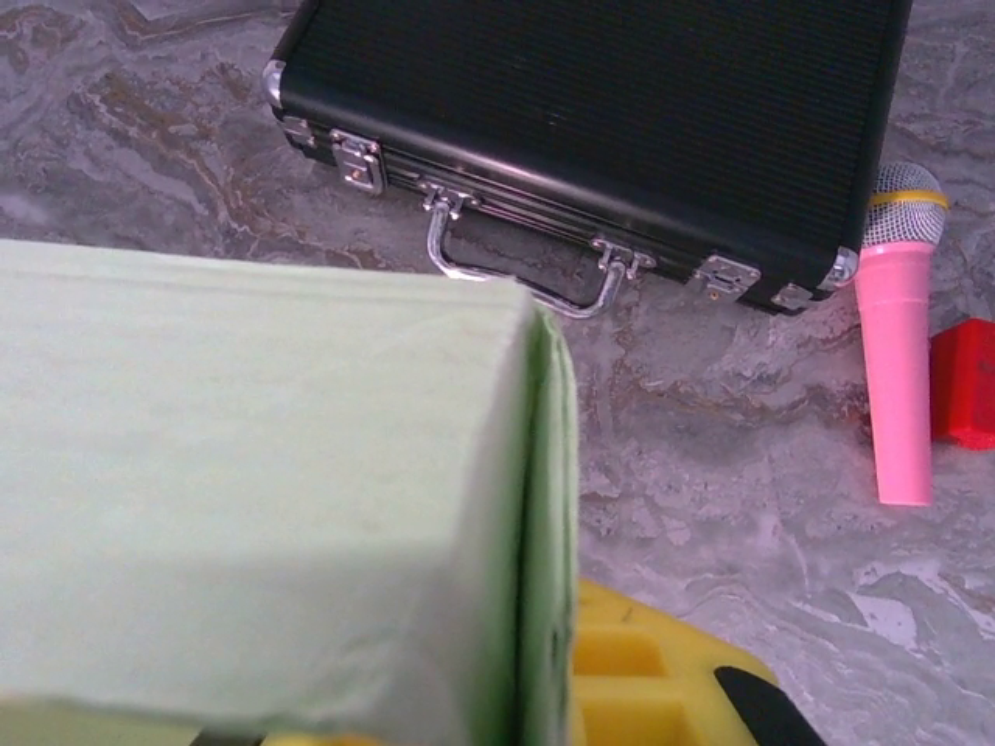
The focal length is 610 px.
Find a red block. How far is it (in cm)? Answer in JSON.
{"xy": [967, 381], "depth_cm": 30.0}
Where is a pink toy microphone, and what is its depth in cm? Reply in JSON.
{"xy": [899, 366], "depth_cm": 30.1}
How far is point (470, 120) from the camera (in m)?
0.285
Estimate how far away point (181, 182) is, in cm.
34.2
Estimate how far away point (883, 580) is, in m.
0.299
